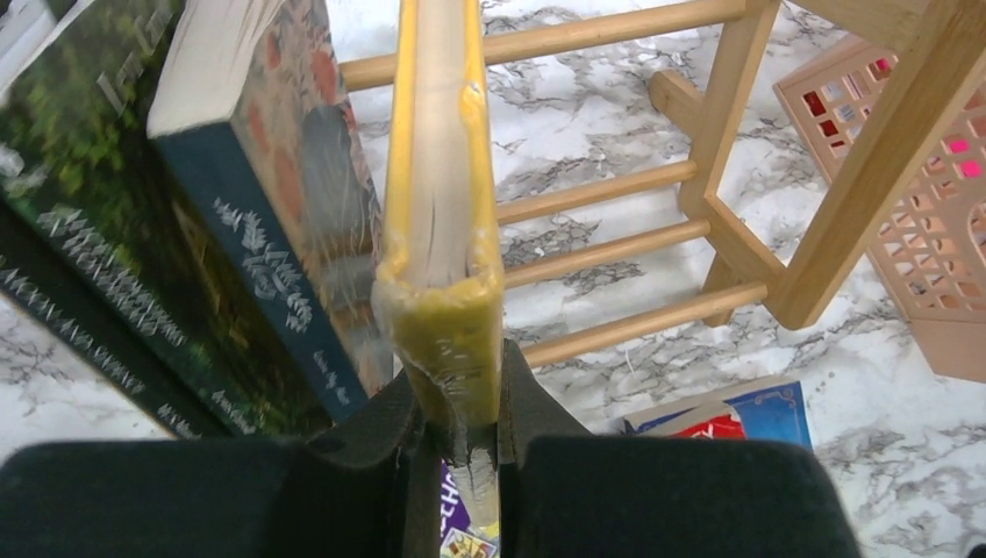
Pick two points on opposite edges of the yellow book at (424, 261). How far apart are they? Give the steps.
Physical size ~ 1.5 cm
Edge pixels: (381, 260), (501, 263)
Apparent size = sqrt((501 - 381)**2 + (263 - 260)**2) = 120 px
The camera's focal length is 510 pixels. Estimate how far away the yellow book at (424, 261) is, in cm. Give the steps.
Depth = focal length * physical size / apparent size = 510 * 1.5 / 120 = 6.4 cm
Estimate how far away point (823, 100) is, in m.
0.411
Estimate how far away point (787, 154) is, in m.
0.447
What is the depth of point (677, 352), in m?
0.430
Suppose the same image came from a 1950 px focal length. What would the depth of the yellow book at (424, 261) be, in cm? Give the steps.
Depth = focal length * physical size / apparent size = 1950 * 1.5 / 120 = 24.4 cm
